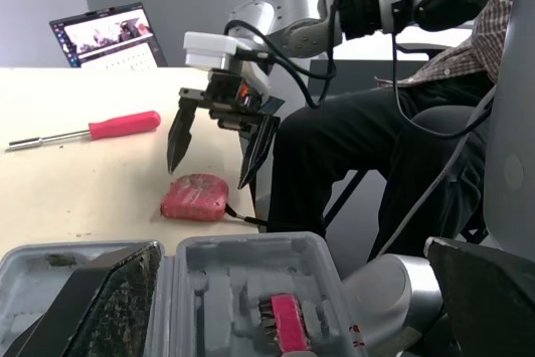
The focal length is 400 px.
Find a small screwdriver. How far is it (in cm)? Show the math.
Location: (146, 121)
Edges: (8, 146), (160, 119)
Span in the image = √((160 - 8)² + (146 - 119)²) = 154 px
True span ≈ 17.7 cm
Depth = focal length × true span / span in the image = 400 × 17.7 / 154 = 46.0 cm
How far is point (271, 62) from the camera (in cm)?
35.8
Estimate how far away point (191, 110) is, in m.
0.384
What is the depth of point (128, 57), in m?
0.935
